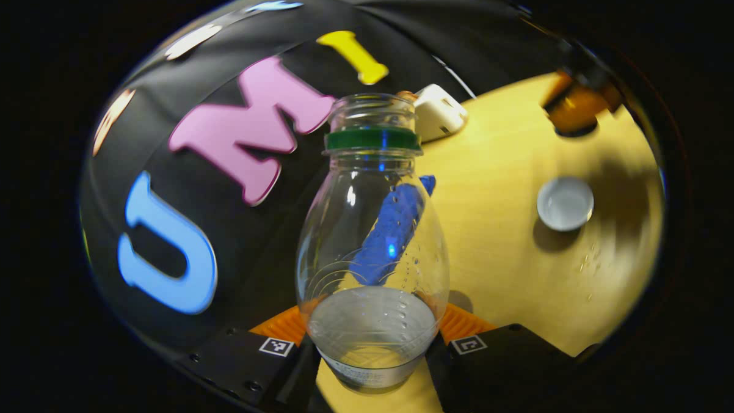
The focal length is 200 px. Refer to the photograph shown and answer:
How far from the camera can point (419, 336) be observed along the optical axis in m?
0.06

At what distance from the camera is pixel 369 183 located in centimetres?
7.2

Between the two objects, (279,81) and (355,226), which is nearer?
(355,226)

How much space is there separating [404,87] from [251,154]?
0.54m

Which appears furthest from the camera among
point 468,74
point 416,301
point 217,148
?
point 468,74

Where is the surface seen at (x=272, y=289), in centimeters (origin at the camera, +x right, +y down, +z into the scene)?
(-22.4, 21.9, 38.1)

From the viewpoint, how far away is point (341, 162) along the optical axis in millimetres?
75

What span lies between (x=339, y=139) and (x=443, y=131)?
1.704 feet

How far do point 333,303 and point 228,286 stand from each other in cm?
42.4

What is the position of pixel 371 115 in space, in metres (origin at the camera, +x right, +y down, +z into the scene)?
(0.002, -0.042, 0.073)

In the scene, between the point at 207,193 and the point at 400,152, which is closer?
the point at 400,152

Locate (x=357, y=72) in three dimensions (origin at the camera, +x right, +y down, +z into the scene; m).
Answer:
(-0.032, -0.465, 0.464)

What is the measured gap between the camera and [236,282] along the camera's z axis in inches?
13.19

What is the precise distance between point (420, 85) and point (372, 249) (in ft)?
2.34

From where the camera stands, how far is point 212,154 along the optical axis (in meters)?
0.29

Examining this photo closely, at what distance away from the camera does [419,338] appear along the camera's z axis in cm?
6.4

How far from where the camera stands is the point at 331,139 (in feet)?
0.24

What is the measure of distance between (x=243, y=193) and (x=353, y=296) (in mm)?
372

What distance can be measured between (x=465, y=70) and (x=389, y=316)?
2.876 feet

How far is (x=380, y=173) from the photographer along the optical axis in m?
0.07

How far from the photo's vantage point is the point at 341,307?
6.7 cm

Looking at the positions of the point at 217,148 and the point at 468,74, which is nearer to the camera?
the point at 217,148

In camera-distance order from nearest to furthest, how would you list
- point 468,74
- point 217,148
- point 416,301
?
point 416,301, point 217,148, point 468,74
